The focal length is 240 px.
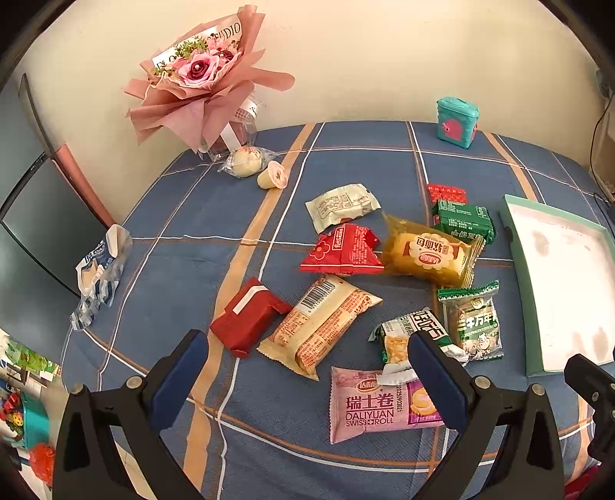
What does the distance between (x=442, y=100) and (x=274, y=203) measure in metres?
0.382

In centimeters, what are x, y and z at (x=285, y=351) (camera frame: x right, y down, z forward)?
(-1.7, 7.2, 18.6)

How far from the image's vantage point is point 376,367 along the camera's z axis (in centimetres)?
18.7

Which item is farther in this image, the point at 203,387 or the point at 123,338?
the point at 123,338

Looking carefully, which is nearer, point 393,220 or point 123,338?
point 393,220

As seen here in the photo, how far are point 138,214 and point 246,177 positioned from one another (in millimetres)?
290

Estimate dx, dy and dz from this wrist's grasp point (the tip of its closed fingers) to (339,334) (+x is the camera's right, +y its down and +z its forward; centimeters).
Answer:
(2.7, 2.2, 5.6)

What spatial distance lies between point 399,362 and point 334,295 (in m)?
0.082

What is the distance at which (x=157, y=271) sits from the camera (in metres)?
0.314

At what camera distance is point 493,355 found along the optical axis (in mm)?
151

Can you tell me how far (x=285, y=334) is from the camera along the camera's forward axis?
19.0cm

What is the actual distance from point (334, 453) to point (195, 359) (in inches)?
5.83

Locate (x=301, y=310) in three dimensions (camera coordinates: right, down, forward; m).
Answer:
(-0.004, 0.040, 0.201)

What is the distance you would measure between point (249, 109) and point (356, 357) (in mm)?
429

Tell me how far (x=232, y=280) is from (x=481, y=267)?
0.291m

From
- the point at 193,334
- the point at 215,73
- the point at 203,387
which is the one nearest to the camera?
the point at 193,334

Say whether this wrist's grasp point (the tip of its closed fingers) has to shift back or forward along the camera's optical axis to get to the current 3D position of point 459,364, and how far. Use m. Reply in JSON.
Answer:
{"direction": "back", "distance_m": 0.058}

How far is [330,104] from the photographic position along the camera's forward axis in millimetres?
481

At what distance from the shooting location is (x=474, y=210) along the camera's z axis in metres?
0.215

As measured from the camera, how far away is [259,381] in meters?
0.199

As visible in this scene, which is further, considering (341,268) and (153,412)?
(341,268)

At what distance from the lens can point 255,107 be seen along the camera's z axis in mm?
366

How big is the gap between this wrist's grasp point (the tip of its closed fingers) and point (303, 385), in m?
0.094

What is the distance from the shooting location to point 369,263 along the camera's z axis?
0.202 m

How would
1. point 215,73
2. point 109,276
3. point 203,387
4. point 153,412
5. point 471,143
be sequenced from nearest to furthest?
point 153,412
point 203,387
point 215,73
point 109,276
point 471,143

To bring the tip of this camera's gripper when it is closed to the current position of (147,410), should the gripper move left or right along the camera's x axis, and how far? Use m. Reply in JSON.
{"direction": "left", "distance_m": 0.051}

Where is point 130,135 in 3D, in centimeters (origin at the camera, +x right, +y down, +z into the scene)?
(-70.6, -51.7, 64.0)
